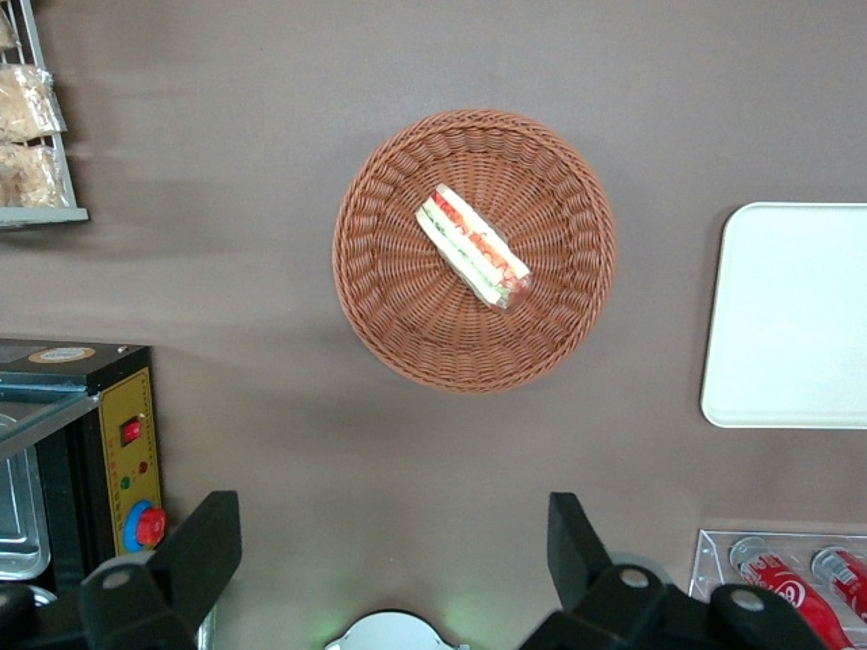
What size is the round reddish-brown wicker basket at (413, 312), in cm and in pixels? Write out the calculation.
Actual span ~ 28.9 cm
Opposite edges: (474, 110), (474, 392)
Apparent span = 392 - 110 = 282 px
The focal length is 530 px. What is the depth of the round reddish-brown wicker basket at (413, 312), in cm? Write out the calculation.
Depth = focal length * actual span / apparent span = 530 * 28.9 / 282 = 54.3 cm
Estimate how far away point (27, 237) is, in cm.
59.8
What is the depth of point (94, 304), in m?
0.614
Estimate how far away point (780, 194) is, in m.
0.574
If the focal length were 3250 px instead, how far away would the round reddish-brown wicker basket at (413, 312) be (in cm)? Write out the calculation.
Depth = focal length * actual span / apparent span = 3250 * 28.9 / 282 = 333.1 cm
